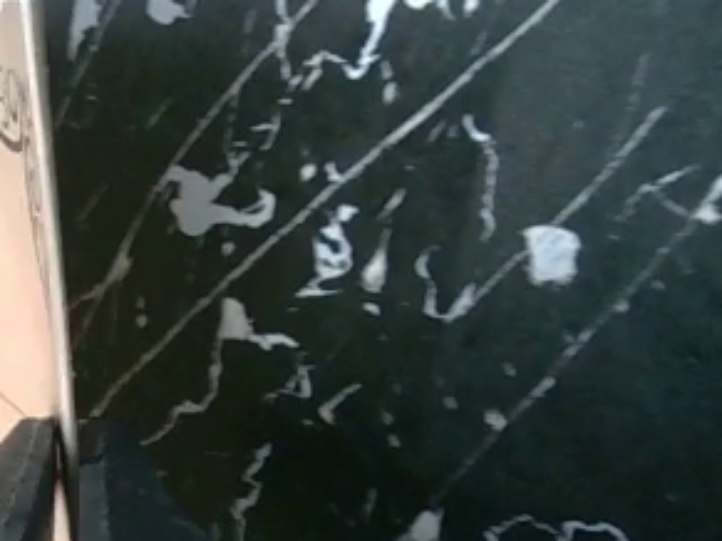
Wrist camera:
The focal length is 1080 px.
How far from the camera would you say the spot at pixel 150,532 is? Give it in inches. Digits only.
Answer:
3.8
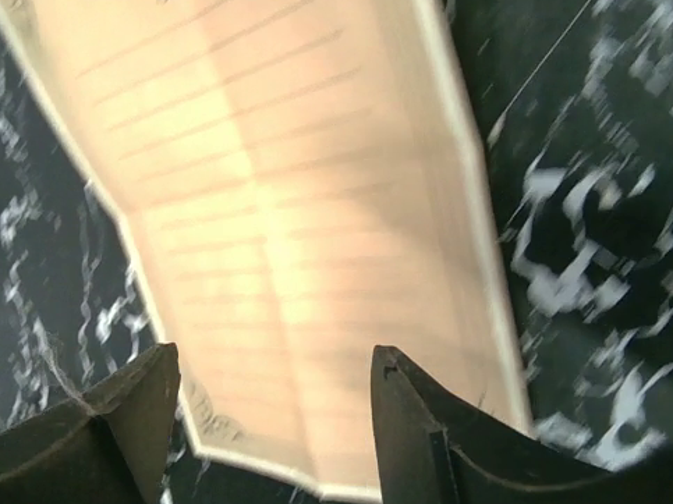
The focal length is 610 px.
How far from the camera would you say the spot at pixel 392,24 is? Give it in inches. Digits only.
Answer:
6.8
